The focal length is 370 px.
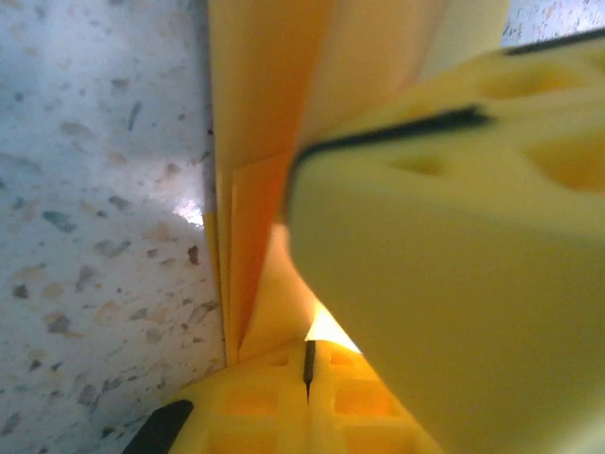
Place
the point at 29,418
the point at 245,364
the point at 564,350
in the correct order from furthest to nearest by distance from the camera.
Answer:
the point at 245,364, the point at 29,418, the point at 564,350

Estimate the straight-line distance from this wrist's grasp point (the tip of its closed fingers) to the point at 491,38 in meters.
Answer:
0.102

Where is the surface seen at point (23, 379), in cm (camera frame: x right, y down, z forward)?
(-3.7, 2.0, 4.8)

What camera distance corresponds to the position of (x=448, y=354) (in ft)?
0.113

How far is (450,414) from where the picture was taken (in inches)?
1.45

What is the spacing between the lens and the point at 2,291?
1.68 inches

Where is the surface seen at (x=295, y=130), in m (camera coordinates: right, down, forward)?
(-0.001, -0.016, 0.063)

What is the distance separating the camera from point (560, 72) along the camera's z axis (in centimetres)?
4.7

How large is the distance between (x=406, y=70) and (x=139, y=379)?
3.17 inches

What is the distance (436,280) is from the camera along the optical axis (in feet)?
0.107

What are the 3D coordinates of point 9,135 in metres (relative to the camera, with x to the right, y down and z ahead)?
(-0.030, -0.009, 0.038)

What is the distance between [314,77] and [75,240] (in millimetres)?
43

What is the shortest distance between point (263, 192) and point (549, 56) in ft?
0.152

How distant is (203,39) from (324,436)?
0.058 metres

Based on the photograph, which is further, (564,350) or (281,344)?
(281,344)

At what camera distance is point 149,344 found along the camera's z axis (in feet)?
0.198

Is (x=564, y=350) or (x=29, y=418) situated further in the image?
(x=29, y=418)

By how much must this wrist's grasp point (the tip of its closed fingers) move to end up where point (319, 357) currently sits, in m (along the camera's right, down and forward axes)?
(0.003, -0.006, -0.014)

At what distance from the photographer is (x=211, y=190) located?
5.8 centimetres

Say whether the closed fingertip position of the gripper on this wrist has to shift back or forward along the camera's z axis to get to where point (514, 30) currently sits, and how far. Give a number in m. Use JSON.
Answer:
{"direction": "forward", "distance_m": 0.019}

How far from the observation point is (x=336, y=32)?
62 millimetres

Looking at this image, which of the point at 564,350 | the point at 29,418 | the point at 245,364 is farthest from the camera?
the point at 245,364

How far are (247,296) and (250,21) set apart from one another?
0.047 m

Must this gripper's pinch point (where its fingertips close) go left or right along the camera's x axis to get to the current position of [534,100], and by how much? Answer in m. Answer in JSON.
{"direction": "right", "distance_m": 0.025}

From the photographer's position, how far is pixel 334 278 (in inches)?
1.73

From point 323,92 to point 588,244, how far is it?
49 mm

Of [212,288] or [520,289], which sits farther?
[212,288]
